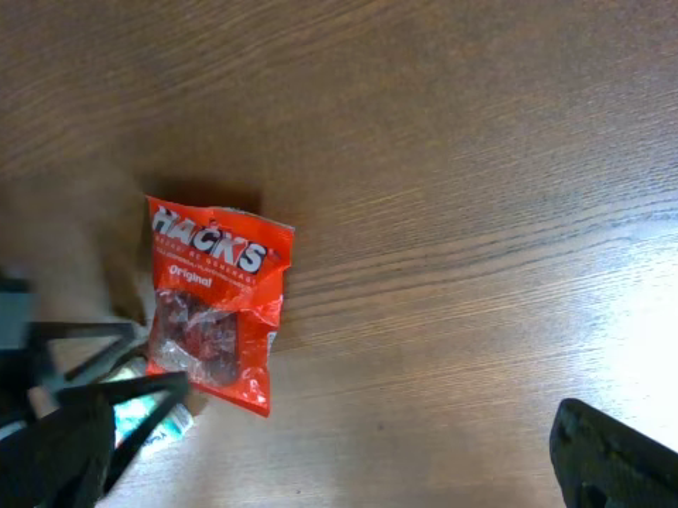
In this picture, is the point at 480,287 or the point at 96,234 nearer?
the point at 480,287

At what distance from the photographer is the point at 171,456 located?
41.8 cm

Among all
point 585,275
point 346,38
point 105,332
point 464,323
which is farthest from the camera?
point 105,332

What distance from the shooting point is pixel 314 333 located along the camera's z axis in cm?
34.7

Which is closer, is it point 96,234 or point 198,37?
point 198,37

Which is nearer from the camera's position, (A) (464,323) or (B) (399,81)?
(B) (399,81)

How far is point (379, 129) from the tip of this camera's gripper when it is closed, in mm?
226

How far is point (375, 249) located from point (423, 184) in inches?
2.16

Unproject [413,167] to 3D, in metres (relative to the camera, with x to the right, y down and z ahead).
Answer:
(0.047, -0.055, 0.293)

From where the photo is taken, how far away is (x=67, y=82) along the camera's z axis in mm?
312

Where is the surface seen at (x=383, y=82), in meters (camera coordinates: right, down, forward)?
(0.027, -0.104, 0.279)

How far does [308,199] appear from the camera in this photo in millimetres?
311

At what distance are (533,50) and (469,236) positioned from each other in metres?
0.115

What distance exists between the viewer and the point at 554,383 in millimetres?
328

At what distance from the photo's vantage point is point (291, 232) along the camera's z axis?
30.9 cm

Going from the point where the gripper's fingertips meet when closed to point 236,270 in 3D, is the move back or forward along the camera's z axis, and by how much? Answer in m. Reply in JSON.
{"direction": "forward", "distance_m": 0.210}

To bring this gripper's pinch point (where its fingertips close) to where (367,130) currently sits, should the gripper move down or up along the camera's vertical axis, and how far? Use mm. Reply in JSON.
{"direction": "up", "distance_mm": 113}

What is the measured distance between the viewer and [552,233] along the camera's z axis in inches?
11.50

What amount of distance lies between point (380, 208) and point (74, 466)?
24.7 cm

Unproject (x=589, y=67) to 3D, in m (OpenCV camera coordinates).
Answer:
(0.141, -0.105, 0.258)

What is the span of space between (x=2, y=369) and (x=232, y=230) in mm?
157

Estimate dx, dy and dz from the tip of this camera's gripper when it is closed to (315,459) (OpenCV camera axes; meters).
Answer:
(-0.018, 0.141, 0.295)

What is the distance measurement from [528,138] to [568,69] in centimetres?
4.2

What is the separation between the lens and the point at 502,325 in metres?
0.319

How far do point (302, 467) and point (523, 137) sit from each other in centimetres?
31.5

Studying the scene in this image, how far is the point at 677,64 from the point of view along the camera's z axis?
250mm

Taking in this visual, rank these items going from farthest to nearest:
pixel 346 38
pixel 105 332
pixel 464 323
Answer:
pixel 105 332, pixel 464 323, pixel 346 38
